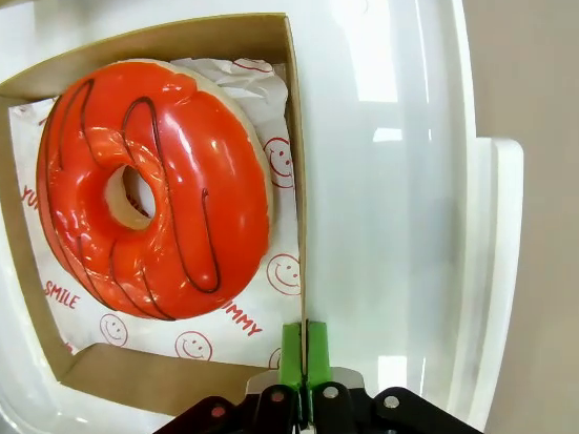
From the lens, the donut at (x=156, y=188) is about one hundred eight millimetres away.
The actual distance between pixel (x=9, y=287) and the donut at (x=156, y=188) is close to one hundred fifty-eight millimetres.
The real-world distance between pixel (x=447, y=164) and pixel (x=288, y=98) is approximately fifty-nine millimetres.
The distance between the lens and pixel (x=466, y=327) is one hundred sixteen millimetres.
